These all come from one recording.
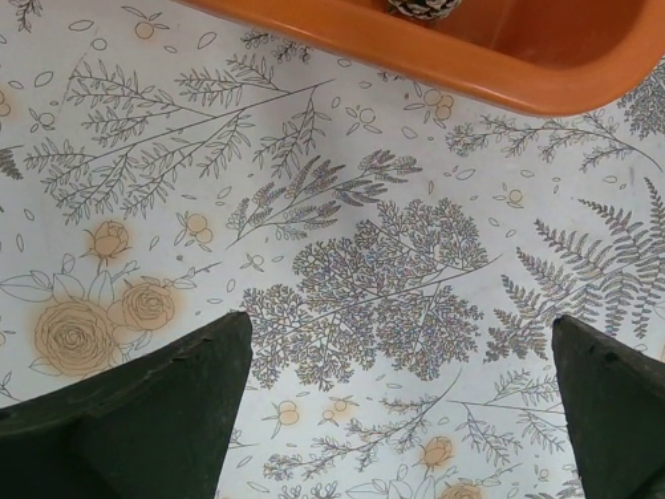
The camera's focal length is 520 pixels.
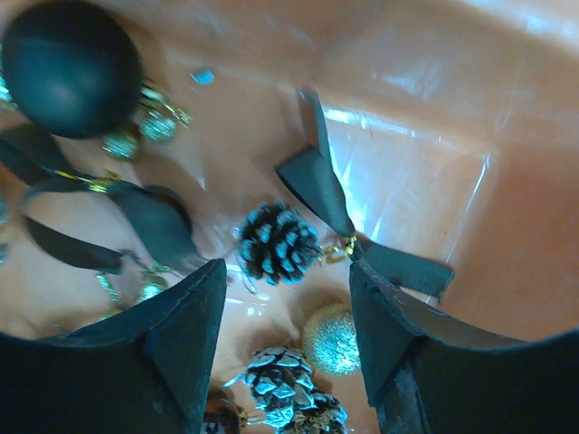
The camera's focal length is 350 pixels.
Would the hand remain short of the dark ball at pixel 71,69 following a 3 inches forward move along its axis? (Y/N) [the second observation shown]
N

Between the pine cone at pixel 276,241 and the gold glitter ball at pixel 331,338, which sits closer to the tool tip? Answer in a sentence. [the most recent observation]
Comparing distances from the fingertips to the pine cone at pixel 276,241 and to the gold glitter ball at pixel 331,338, the shorter one belongs to the pine cone.

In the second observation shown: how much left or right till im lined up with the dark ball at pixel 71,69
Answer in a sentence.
The left-right offset of the dark ball at pixel 71,69 with respect to the end effector is 2.8 inches to the left.

